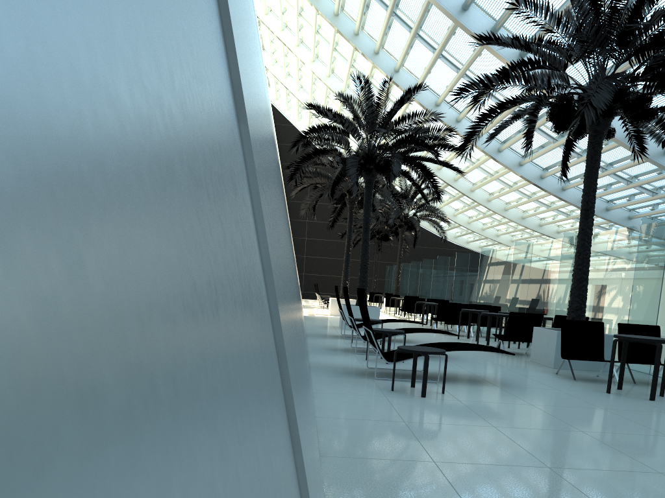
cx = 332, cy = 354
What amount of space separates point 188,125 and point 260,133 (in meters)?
1.54

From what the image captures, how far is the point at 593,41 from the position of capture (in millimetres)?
8546

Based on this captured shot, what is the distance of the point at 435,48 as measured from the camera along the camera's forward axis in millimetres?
17717

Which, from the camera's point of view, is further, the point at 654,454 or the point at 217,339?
the point at 654,454

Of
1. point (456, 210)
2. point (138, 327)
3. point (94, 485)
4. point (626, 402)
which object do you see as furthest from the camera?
point (456, 210)

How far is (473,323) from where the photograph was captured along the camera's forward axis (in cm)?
1732

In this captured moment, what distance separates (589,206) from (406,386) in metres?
5.54

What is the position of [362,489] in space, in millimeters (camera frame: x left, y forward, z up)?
(-172, 3302, -792)

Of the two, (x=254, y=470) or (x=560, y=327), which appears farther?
(x=560, y=327)

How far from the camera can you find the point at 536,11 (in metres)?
8.75

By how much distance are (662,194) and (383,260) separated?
2292 centimetres

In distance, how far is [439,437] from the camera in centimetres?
461

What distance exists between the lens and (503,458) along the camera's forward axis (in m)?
4.15

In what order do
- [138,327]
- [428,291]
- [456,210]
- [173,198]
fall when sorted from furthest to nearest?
[456,210]
[428,291]
[173,198]
[138,327]

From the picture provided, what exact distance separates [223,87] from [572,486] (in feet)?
11.3

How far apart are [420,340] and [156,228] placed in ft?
43.9

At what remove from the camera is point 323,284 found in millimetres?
40034

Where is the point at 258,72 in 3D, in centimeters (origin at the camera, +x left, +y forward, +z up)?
(52, 396, 198)

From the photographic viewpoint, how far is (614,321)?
11.0 m

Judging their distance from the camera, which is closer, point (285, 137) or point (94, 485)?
point (94, 485)

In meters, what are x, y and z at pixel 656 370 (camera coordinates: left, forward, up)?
(-4.05, 7.08, -0.21)

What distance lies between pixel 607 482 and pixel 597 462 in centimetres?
46

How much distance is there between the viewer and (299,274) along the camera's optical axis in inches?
1569
